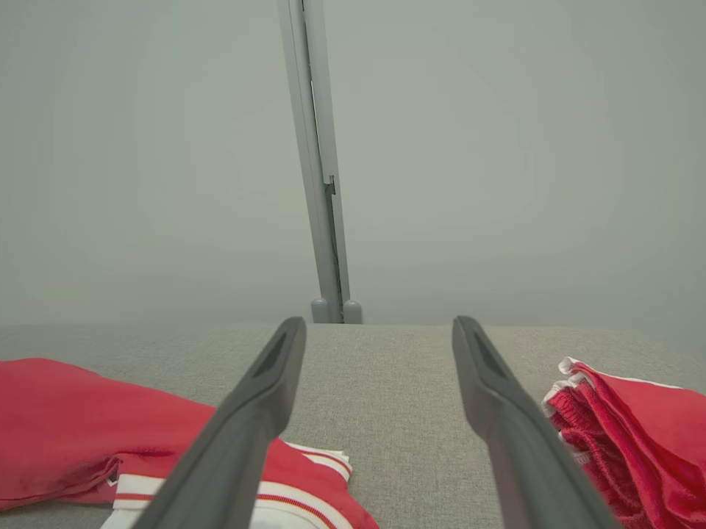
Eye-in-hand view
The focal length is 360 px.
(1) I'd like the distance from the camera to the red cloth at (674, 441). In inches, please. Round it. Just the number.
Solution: 8
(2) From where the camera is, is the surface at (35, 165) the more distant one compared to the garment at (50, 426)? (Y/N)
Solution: Y
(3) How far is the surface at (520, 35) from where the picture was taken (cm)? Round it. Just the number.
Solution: 56
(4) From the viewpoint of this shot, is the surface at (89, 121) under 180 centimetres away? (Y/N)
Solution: Y
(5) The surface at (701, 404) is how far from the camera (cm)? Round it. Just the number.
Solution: 25
